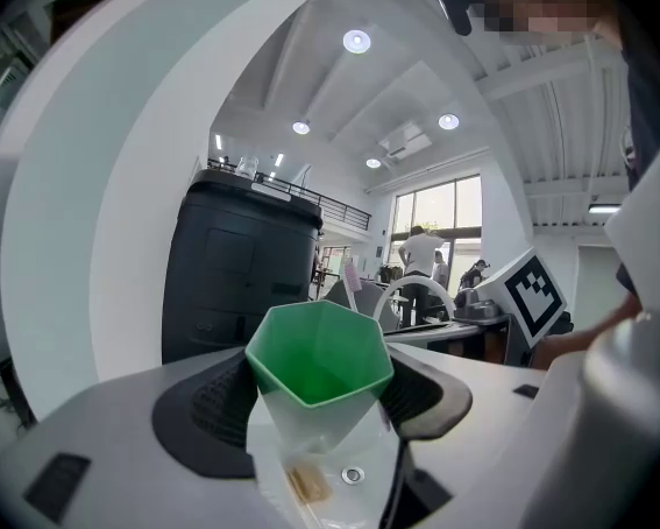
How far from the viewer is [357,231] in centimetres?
713.0

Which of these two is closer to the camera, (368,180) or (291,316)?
(291,316)

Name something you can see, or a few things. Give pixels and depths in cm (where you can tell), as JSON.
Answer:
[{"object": "drain", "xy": [352, 474]}, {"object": "cup", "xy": [318, 361], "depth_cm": 12.2}]

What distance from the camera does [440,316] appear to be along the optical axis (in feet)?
7.432

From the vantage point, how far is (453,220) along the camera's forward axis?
4645mm

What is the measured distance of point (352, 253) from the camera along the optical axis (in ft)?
24.476

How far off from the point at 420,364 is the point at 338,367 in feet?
0.204

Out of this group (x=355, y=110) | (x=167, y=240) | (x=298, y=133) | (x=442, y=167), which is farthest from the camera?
(x=298, y=133)

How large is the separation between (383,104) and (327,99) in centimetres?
155.3

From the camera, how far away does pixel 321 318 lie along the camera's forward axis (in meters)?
0.119

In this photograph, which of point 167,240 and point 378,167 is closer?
point 167,240

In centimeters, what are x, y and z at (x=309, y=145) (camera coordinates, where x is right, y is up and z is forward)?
(-68.6, 426.6, 549.5)

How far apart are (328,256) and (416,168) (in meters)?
4.718

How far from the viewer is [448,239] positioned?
4738 mm

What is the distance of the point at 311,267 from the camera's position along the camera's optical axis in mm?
709

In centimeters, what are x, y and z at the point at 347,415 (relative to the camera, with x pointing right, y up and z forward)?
(1.1, -8.6, 8.3)

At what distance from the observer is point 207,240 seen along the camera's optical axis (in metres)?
0.459

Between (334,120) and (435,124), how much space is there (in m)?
3.011
